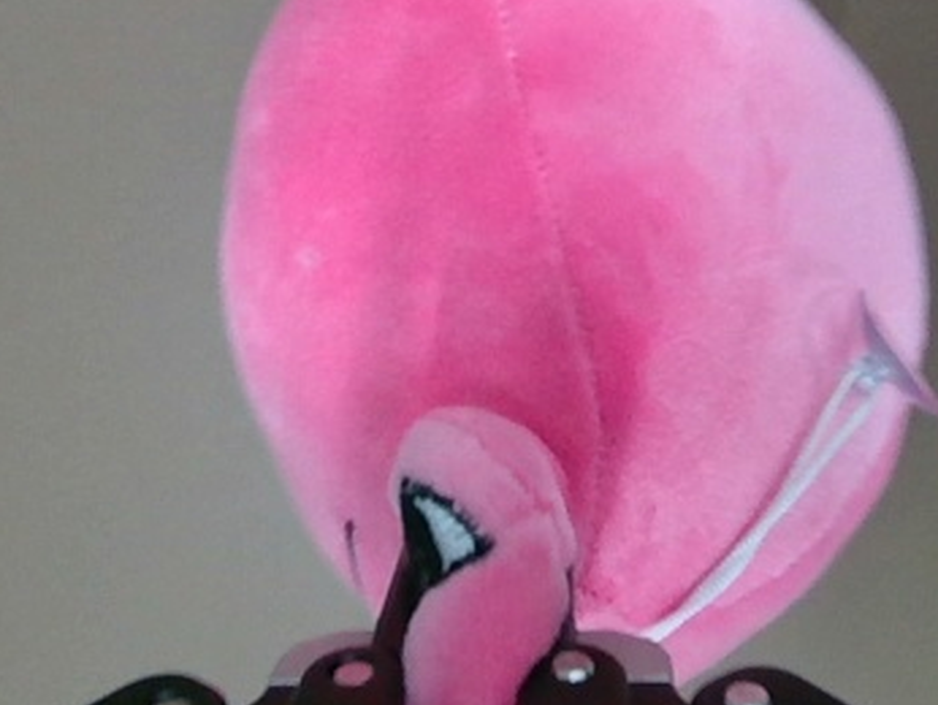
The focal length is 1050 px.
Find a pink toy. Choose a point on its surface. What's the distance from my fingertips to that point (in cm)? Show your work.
Where the fingertips would meet: at (487, 584), depth: about 16.4 cm
Pink toy: at (578, 237), depth: about 18.7 cm
Ahead = object depth - fingertip depth = 18.7 - 16.4 = 2.3 cm
Right of the fingertips: about 1.5 cm
Down from the fingertips: about -5.4 cm
Distance = sqrt(ahead^2 + right^2 + down^2) = sqrt(2.3^2 + 1.5^2 + (-5.4)^2) = 6.1 cm
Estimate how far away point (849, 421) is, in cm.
18.6
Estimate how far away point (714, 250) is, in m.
0.19
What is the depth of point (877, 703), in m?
0.76
